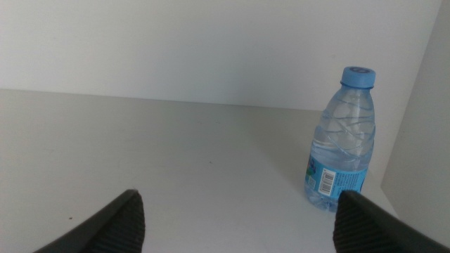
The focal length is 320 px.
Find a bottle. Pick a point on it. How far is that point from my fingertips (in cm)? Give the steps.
Where the fingertips would meet: pixel (242, 210), depth ≈ 11.9 cm
Bottle: pixel (344, 133), depth ≈ 33.5 cm
Forward = object depth − fingertip depth = 33.5 − 11.9 = 21.6 cm
Right of the fingertips ≈ 11.9 cm
Down from the fingertips ≈ -2.3 cm
Distance = √(forward² + right² + down²) = √(21.6² + 11.9² + (-2.3)²) = 24.8 cm
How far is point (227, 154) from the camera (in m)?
0.481
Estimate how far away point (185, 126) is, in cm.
55.1
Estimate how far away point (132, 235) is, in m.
0.104
